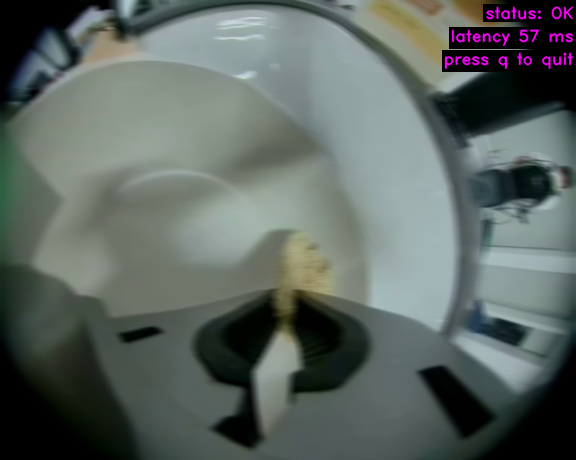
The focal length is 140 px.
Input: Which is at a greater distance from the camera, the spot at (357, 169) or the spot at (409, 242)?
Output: The spot at (357, 169).
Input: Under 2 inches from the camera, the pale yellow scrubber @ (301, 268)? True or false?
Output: False.
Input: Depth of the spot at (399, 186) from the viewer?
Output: 3.7 inches.
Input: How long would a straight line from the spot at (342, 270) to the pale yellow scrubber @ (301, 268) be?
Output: 1.8 inches.
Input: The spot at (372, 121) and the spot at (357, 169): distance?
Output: 1.9 inches.
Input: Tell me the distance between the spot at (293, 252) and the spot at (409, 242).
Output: 4.2 inches.
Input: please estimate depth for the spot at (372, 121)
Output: 3.6 inches.
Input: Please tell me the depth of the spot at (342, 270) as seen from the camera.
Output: 5.2 inches.
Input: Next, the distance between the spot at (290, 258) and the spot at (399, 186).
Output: 4.5 inches.
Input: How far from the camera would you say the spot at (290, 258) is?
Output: 4.7 inches.
